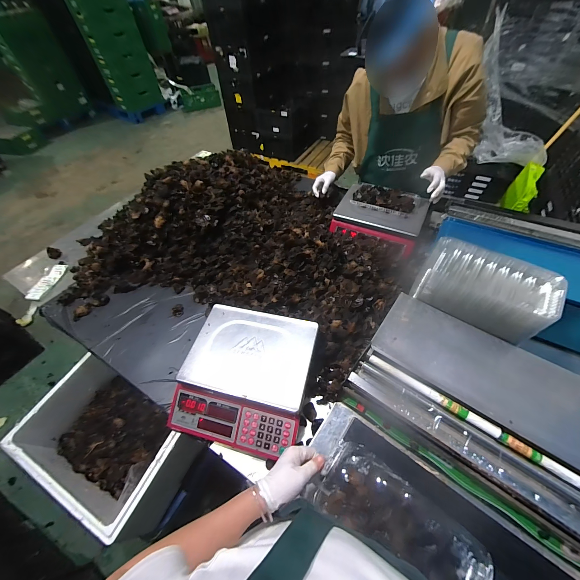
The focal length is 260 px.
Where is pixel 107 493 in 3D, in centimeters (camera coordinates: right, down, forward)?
(-64.2, 71.3, 89.6)

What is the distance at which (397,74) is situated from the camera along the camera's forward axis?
2.767 feet

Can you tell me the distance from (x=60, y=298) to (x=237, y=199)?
0.68m

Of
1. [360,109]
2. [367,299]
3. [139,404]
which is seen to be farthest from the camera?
[139,404]

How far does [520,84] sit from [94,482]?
2.84 m

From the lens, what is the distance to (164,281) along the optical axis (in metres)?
0.91

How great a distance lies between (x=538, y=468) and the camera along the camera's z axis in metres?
0.41

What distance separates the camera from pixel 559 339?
0.71 metres

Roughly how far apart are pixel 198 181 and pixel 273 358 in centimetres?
63.6

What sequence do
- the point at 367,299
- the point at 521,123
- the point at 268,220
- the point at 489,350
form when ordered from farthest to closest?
the point at 521,123
the point at 268,220
the point at 367,299
the point at 489,350

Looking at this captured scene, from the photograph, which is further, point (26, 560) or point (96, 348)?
point (26, 560)

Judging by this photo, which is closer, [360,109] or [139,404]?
[360,109]

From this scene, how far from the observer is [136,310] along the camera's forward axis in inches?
32.68

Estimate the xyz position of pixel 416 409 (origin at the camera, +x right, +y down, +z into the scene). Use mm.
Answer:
(227, 215, 464)

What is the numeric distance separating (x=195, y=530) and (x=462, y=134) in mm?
1246

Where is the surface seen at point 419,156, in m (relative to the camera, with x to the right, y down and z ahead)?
(0.487, -0.502, 0.975)

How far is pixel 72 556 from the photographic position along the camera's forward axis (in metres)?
1.10

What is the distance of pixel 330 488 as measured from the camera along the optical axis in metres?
0.44

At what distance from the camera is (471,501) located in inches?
16.70

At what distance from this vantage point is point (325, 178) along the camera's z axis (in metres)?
1.03

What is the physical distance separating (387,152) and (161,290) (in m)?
0.98

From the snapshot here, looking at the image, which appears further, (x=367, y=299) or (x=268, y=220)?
(x=268, y=220)

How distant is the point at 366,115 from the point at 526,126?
1.33m
